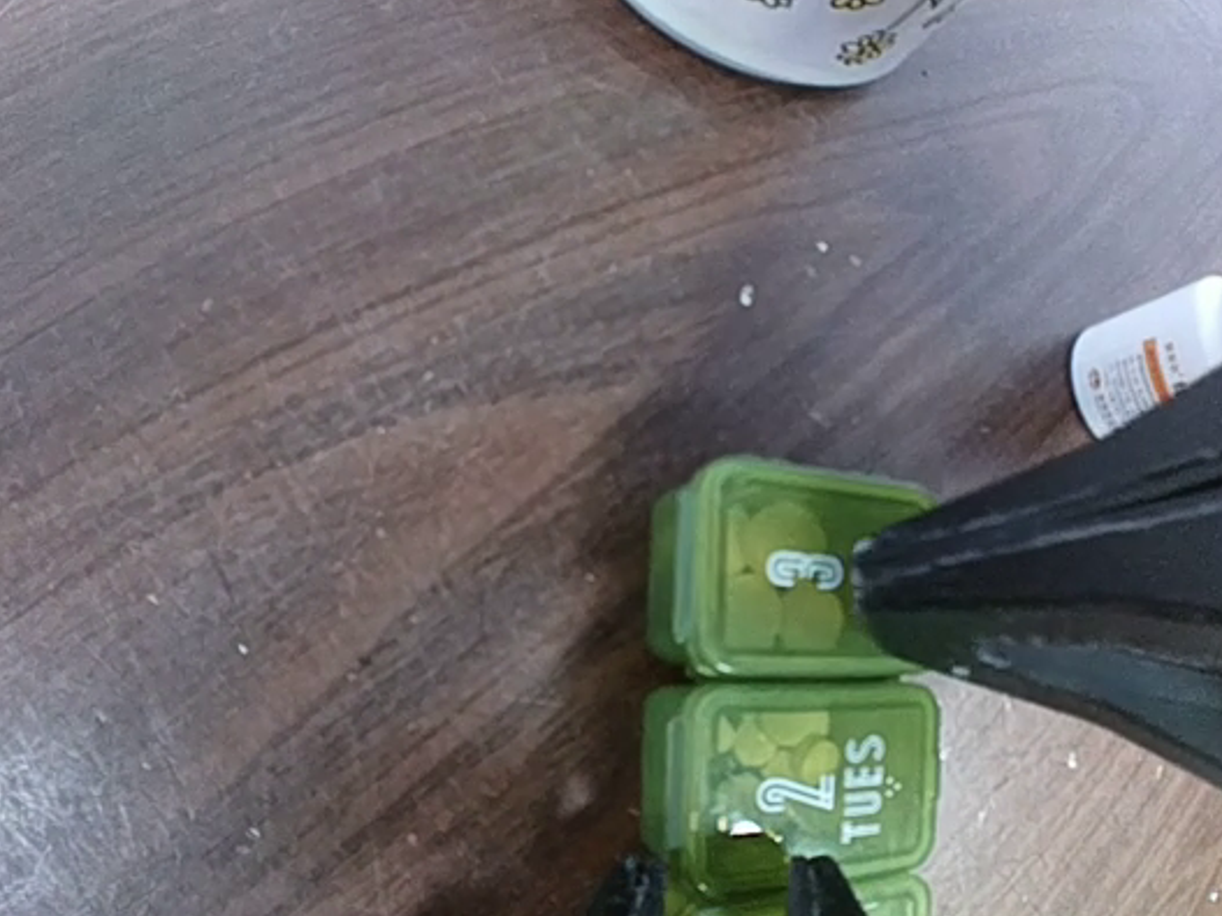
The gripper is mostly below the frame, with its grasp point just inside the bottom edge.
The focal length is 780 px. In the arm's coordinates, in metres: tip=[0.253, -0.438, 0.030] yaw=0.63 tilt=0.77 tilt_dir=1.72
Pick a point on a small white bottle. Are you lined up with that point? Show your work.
Small white bottle: at (1142, 355)
Spot straight below the gripper: (725, 894)
Error right in the image ≈ 0.098 m
Error up in the image ≈ 0.096 m
Image right, in the arm's axes = (cos(yaw), sin(yaw)) = (cos(0.63), sin(0.63)) = (0.808, 0.589)
Image up, in the arm's axes = (-sin(yaw), cos(yaw)) = (-0.589, 0.808)
Move = error right × image right + error up × image up = 0.098 × (0.808, 0.589) + 0.096 × (-0.589, 0.808) = (0.023, 0.135) m
Target = tip + move = (0.253, -0.438) + (0.023, 0.135) = (0.276, -0.303) m
Distance to move = √(0.023² + 0.135²) = 0.137 m
Lined up (within 0.02 m)? 0.137 ≥ 0.02, so no
